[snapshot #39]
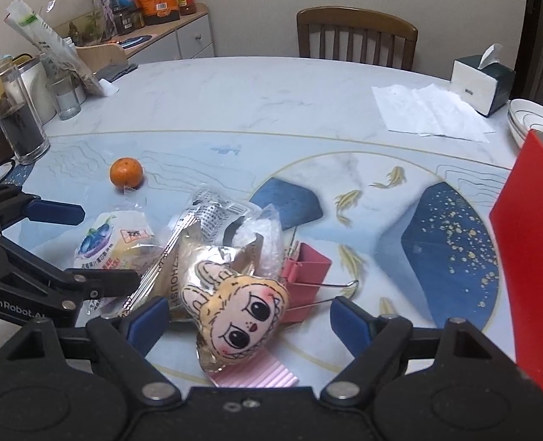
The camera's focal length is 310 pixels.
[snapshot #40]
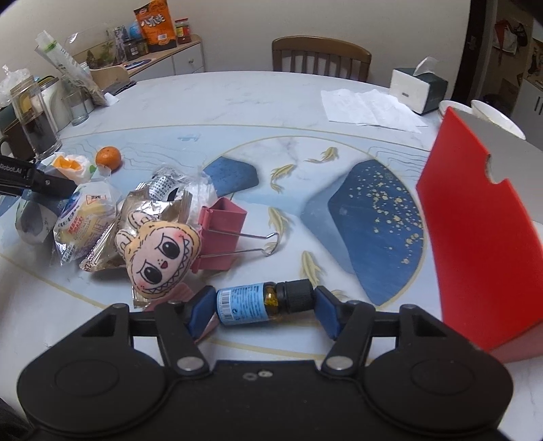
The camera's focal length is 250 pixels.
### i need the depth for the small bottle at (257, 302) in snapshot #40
5.3 inches

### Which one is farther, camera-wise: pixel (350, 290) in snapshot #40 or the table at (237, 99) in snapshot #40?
the table at (237, 99) in snapshot #40

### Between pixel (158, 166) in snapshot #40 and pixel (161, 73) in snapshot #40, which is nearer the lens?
pixel (158, 166) in snapshot #40

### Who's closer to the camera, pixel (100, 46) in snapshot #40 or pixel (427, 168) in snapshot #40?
pixel (427, 168) in snapshot #40

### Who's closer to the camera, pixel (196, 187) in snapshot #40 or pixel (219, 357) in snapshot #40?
pixel (219, 357) in snapshot #40

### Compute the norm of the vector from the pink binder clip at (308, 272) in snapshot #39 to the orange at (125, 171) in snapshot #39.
8.9 inches

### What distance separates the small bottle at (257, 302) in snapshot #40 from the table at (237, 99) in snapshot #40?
15.9 inches

